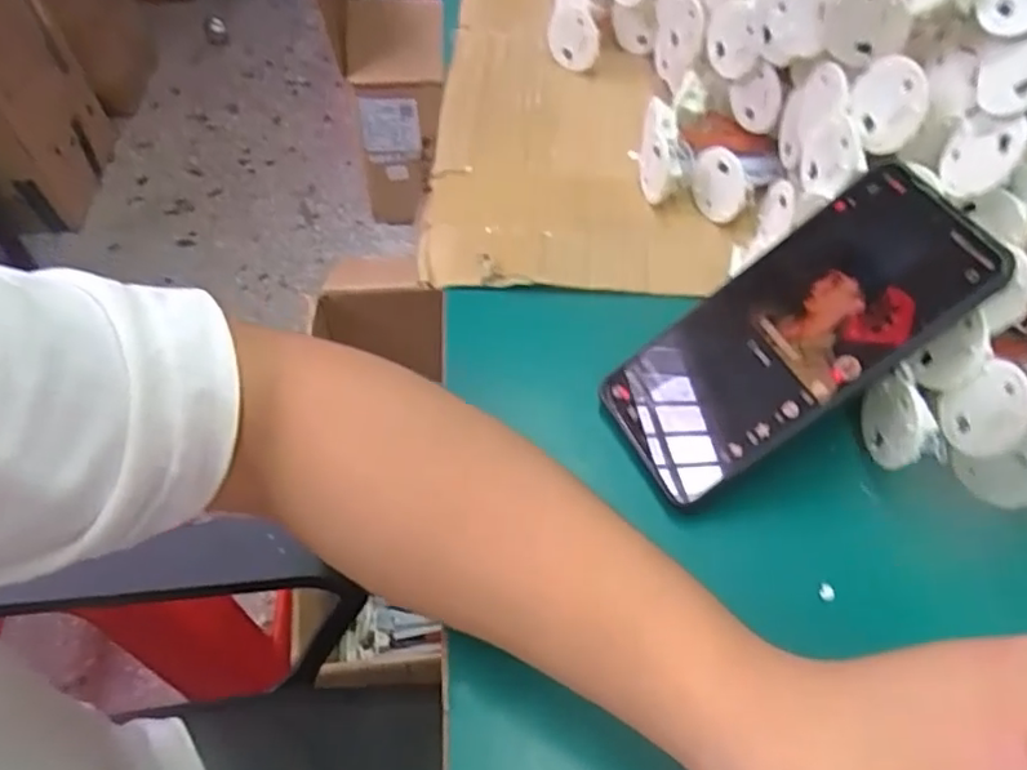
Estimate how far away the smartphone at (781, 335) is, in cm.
30.7
